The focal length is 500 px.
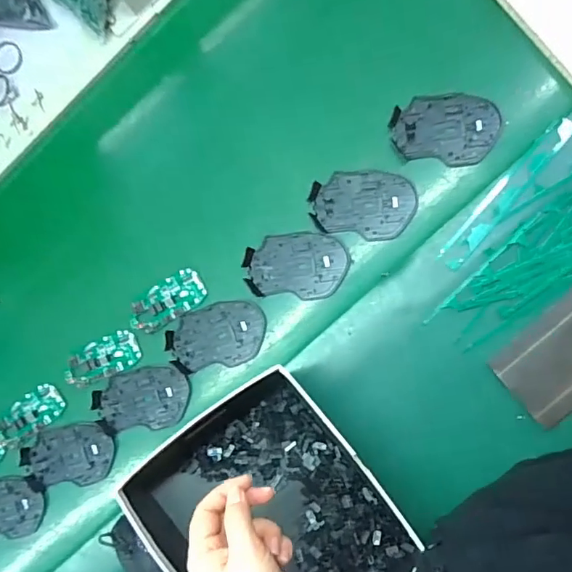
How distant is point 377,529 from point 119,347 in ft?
1.208

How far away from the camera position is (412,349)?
1.744 feet

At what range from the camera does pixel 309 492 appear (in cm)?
52.6

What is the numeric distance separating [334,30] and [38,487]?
646 millimetres

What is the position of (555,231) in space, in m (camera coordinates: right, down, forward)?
(0.281, -0.056, 0.493)

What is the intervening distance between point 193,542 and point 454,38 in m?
0.560

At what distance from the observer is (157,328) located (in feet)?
2.015

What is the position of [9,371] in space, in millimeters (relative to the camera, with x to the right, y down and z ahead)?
(-342, 115, 682)

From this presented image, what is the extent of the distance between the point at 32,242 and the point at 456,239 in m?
0.515

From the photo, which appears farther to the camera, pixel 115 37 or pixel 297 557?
pixel 115 37

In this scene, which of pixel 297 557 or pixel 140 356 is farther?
pixel 140 356

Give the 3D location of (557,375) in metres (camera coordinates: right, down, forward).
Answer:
(0.287, 0.094, 0.478)

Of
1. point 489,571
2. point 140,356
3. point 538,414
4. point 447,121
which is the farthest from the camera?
point 140,356

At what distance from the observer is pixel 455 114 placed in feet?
1.783

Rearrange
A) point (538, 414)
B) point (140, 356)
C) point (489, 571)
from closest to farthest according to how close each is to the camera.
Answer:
point (489, 571), point (538, 414), point (140, 356)

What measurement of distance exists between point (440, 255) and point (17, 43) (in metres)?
0.552

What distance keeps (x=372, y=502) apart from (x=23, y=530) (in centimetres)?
44.7

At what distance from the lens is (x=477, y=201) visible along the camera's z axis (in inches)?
20.51

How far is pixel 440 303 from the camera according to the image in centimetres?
52.1

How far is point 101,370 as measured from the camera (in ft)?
2.065

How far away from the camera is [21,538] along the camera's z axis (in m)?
0.643

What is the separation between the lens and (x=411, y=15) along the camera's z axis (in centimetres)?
57.8

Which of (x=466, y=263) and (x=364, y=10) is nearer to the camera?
(x=466, y=263)
